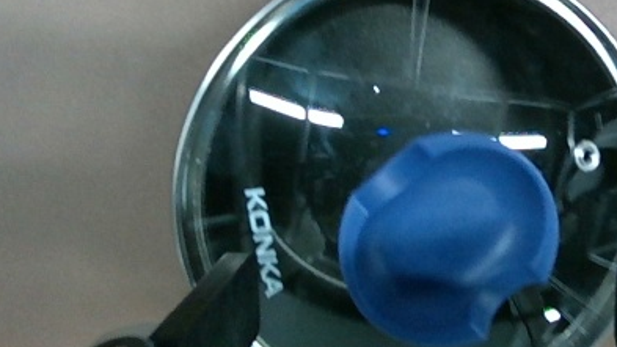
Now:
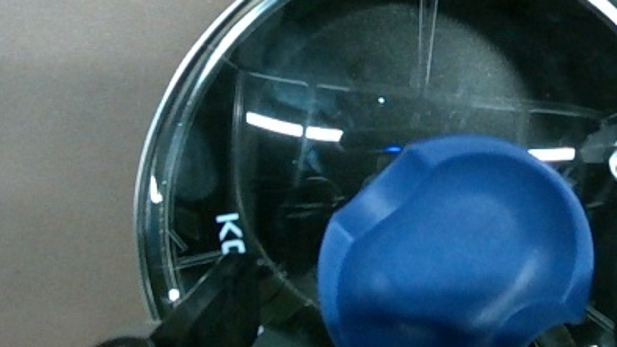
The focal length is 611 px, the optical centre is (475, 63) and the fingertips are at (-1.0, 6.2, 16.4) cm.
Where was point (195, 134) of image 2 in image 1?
[225, 121]
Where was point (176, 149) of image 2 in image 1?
[209, 135]
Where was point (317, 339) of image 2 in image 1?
[318, 297]
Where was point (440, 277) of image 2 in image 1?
[434, 245]
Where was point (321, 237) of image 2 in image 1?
[341, 210]
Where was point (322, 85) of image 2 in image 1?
[324, 73]
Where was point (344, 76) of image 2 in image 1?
[344, 66]
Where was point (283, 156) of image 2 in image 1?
[296, 136]
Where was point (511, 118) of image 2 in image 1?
[490, 108]
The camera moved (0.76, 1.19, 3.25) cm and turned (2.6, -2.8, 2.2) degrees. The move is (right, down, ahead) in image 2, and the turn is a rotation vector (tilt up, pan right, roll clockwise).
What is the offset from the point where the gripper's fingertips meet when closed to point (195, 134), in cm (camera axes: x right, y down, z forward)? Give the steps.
Match in image 1: (225, 121)
Lens distortion: small
Corrected for the turn = (225, 121) rotated by (-2.6, 2.8, -2.2) degrees = (261, 157)
Parallax in x = 261 - 195 = 66 px
Pixels from centre = 261 - 475 = -214 px
Depth = (focal length * move right - pixels from centre * move ahead) / parallax = (611 * 0.76 - (-214) * 3.25) / 66 = (464.36 - (-695.5)) / 66 = 1159.86 / 66 = 17.6 cm
Right of the camera = (x - centre x) * depth / focal length = (195 - 475) * 17.6 / 611 = -8.1 cm
Down from the camera = (y - centre y) * depth / focal length = (134 - 63) * 17.6 / 611 = 2.0 cm
From the fingertips = (right, down, depth) - fingertips = (-8.1, 2.0, 17.6) - (-1.0, 6.2, 16.4) = (-7.1, -4.2, 1.2) cm
Is that point where the fingertips would close? no
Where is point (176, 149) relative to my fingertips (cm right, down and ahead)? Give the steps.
Match in image 1: (209, 135)
Lens distortion: small
Corrected for the turn = (209, 135) rotated by (-2.6, 2.8, -2.2) degrees = (246, 171)
Parallax in x = 246 - 176 = 70 px
Pixels from centre = 246 - 475 = -229 px
Depth = (focal length * move right - pixels from centre * move ahead) / parallax = (611 * 0.76 - (-229) * 3.25) / 70 = (464.36 - (-744.25)) / 70 = 1208.61 / 70 = 17.3 cm
Right of the camera = (x - centre x) * depth / focal length = (176 - 475) * 17.3 / 611 = -8.5 cm
Down from the camera = (y - centre y) * depth / focal length = (149 - 63) * 17.3 / 611 = 2.4 cm
From the fingertips = (right, down, depth) - fingertips = (-8.5, 2.4, 17.3) - (-1.0, 6.2, 16.4) = (-7.5, -3.8, 0.9) cm
Is that point where the fingertips would close? no
